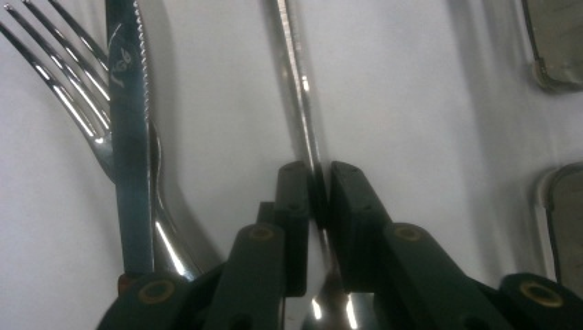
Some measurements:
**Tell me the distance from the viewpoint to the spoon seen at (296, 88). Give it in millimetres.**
Roughly 106 millimetres

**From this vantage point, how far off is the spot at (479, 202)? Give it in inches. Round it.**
Roughly 4 inches

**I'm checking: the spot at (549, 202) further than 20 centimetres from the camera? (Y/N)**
N

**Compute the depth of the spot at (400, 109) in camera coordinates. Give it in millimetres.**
Roughly 108 millimetres

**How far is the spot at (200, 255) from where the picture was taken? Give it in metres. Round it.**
Roughly 0.11 metres

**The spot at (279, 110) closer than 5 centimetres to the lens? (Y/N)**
N

